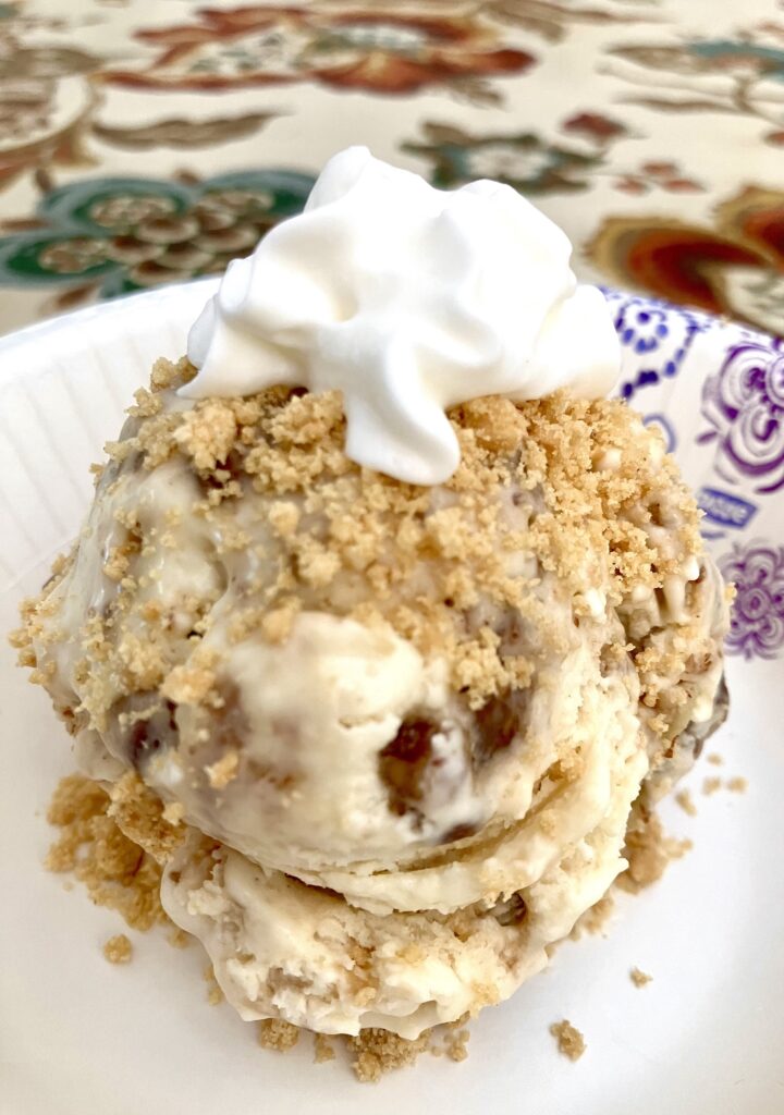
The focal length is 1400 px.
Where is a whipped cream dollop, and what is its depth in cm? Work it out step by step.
Location: (404, 311)
Endpoints: (203, 311), (608, 311)
Size in the image = 608 − 203 = 405 px
Real size ≈ 4.6 cm
Distance = focal length × real size ÷ size in the image = 1400 × 4.6 ÷ 405 = 15.9 cm
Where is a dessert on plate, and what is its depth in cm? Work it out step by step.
Location: (387, 610)
Endpoints: (354, 1031), (414, 175)
Size in the image = √((414 − 354)² + (1031 − 175)²) = 858 px
Real size ≈ 9.8 cm
Distance = focal length × real size ÷ size in the image = 1400 × 9.8 ÷ 858 = 16.0 cm
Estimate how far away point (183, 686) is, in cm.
14.9
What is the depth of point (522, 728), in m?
0.16
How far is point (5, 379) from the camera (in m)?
0.22
